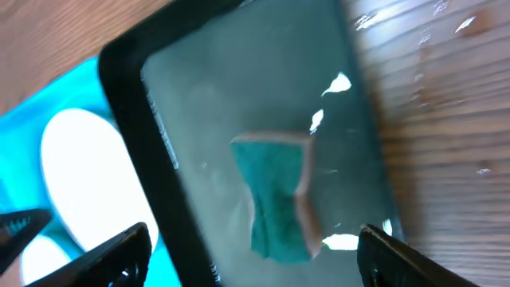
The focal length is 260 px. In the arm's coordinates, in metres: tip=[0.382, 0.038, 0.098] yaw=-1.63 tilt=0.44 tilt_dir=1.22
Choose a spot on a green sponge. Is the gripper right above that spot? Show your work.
Green sponge: at (272, 154)
Going straight down, the gripper lands at: (307, 160)
Gap right in the image ≈ -0.023 m
Gap up in the image ≈ 0.002 m
Image right, in the arm's axes = (cos(yaw), sin(yaw)) = (cos(-1.63), sin(-1.63)) = (-0.059, -0.998)
Image up, in the arm's axes = (-sin(yaw), cos(yaw)) = (0.998, -0.059)
Move = gap right × image right + gap up × image up = -0.023 × (-0.059, -0.998) + 0.002 × (0.998, -0.059) = (0.003, 0.023) m
Goal = tip + move = (0.382, 0.038) + (0.003, 0.023) = (0.385, 0.061) m
Length of the move = √(0.003² + 0.023²) = 0.023 m
Lined up (within 0.02 m)? 0.023 ≥ 0.02, so no
